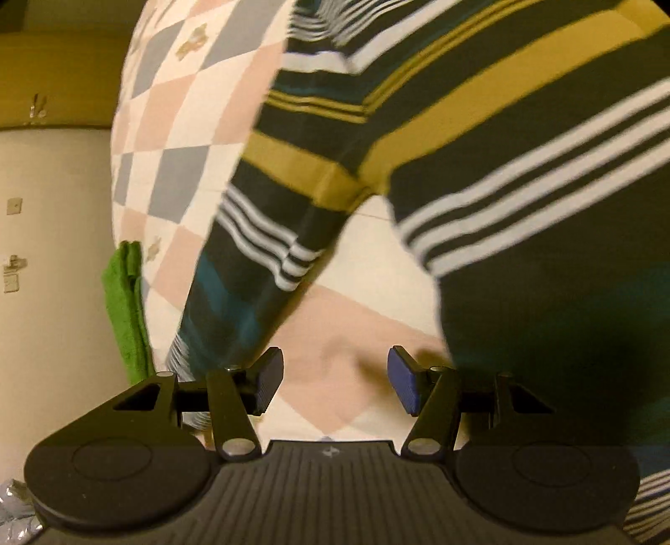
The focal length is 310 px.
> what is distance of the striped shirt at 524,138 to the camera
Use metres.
Roughly 0.12 m from the viewpoint.
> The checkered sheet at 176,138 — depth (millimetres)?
Depth: 393 mm.
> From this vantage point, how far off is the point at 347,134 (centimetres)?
Estimated at 19 cm.
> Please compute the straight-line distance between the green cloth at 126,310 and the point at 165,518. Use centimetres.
approx 61 cm
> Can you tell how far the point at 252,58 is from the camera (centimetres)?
It's roughly 28 cm from the lens.
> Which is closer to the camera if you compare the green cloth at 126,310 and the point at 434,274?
The point at 434,274 is closer.
